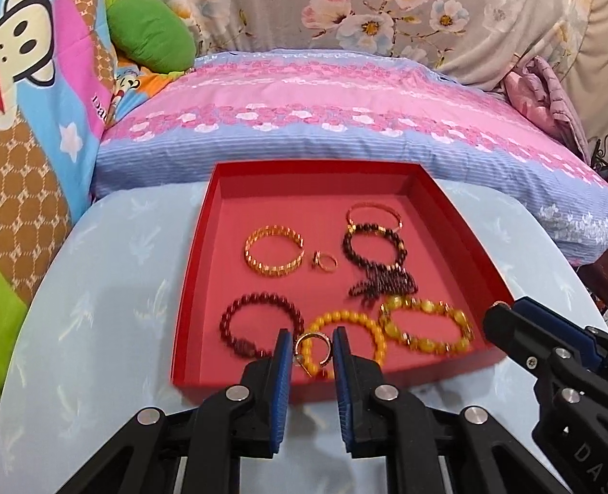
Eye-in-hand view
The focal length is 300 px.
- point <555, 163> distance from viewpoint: 505 mm
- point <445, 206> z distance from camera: 278 mm
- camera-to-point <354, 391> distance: 77 mm
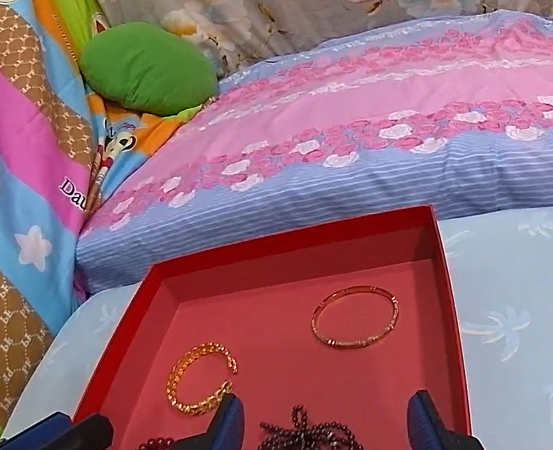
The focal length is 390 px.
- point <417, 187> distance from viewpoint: 340 mm
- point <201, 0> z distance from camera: 974 mm
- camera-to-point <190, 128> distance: 784 mm
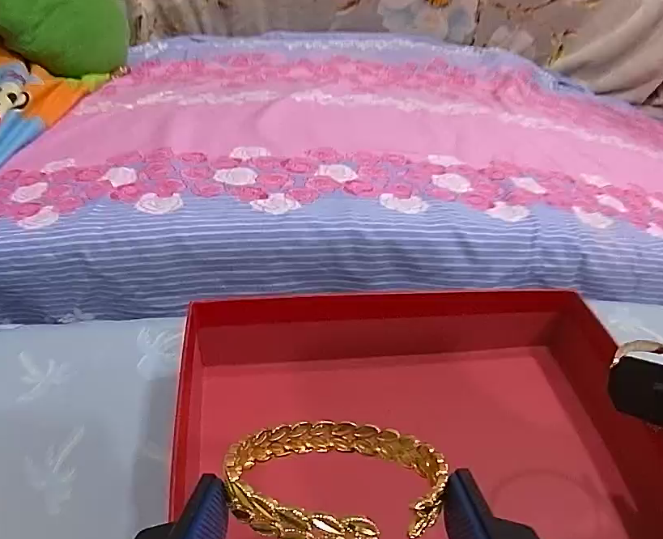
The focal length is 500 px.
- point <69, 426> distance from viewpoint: 241 mm
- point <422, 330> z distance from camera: 293 mm
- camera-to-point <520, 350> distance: 311 mm
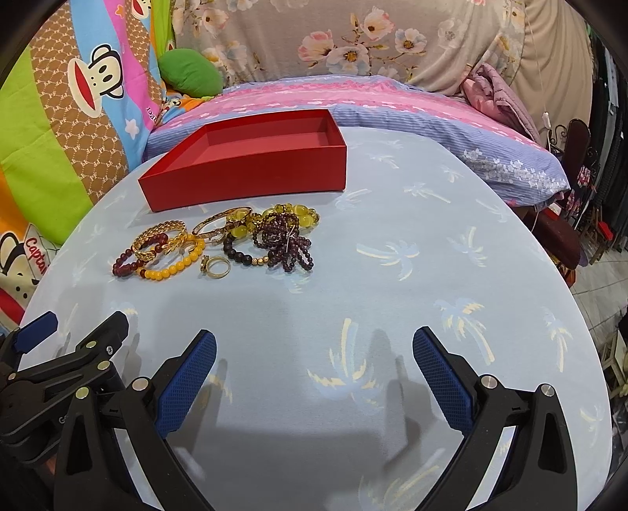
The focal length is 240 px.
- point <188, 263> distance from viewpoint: 185 mm
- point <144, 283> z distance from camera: 174 mm
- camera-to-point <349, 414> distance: 108 mm
